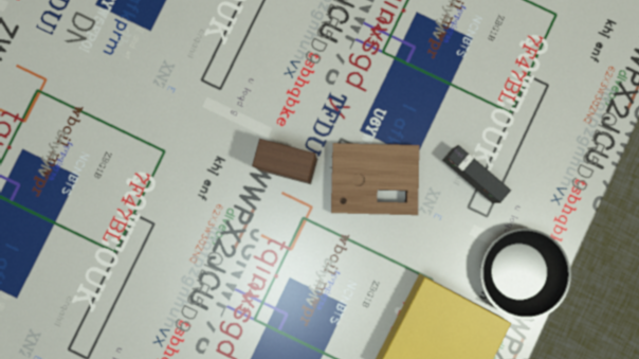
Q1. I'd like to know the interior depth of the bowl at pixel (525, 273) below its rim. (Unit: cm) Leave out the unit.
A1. 2.1

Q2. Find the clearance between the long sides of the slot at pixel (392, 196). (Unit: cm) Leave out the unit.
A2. 1.1

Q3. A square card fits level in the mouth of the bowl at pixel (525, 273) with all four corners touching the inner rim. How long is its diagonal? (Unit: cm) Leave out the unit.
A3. 7.7

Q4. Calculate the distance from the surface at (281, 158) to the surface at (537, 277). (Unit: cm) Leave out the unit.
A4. 26.2

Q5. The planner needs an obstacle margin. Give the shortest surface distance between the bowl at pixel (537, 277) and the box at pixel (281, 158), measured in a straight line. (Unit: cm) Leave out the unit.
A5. 16.8

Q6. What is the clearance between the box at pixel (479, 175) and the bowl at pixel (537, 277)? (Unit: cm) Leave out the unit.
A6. 2.6

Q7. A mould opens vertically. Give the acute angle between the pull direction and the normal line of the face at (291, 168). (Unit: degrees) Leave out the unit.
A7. 1

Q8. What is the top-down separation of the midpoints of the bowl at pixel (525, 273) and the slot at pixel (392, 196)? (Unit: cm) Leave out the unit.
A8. 13.7

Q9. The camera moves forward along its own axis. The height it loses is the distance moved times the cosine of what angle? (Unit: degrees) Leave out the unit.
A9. 3

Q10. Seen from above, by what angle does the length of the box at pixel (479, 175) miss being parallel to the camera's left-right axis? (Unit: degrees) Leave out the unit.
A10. 41

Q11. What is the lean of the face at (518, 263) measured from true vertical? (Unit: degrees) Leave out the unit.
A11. 90

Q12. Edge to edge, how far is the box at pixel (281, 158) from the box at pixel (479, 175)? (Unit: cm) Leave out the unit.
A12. 11.6

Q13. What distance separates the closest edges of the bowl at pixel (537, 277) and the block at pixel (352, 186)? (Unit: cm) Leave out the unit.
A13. 6.8

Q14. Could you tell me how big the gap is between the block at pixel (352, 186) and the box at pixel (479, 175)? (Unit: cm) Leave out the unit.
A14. 2.4

